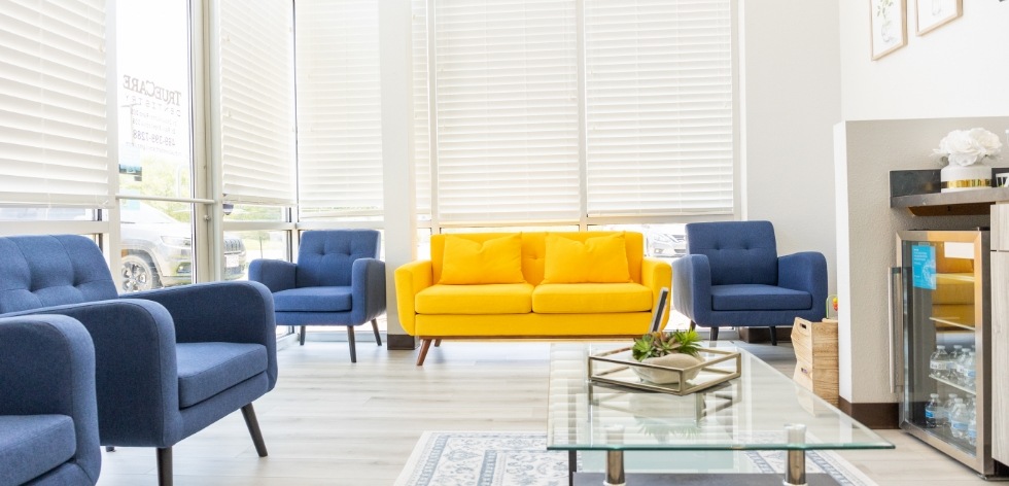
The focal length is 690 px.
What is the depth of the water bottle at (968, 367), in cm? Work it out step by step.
Edges: (968, 350), (970, 390)
Actual span ~ 14.5 cm
Span in the image = sqrt((970 - 968)**2 + (390 - 350)**2) = 40 px
Distance = focal length * actual span / span in the image = 690 * 14.5 / 40 = 250.1 cm
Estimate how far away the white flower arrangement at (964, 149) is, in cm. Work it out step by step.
Edges: (933, 152), (1003, 144)
Actual span ~ 26.6 cm
Span in the image = sqrt((1003 - 933)**2 + (152 - 144)**2) = 70 px
Distance = focal length * actual span / span in the image = 690 * 26.6 / 70 = 262.2 cm
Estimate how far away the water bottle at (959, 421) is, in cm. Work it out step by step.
Edges: (959, 397), (959, 439)
Actual span ~ 15.7 cm
Span in the image = 439 - 397 = 42 px
Distance = focal length * actual span / span in the image = 690 * 15.7 / 42 = 257.9 cm
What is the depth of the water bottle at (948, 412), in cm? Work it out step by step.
Edges: (951, 393), (944, 427)
Actual span ~ 13.1 cm
Span in the image = sqrt((951 - 944)**2 + (427 - 393)**2) = 35 px
Distance = focal length * actual span / span in the image = 690 * 13.1 / 35 = 258.3 cm
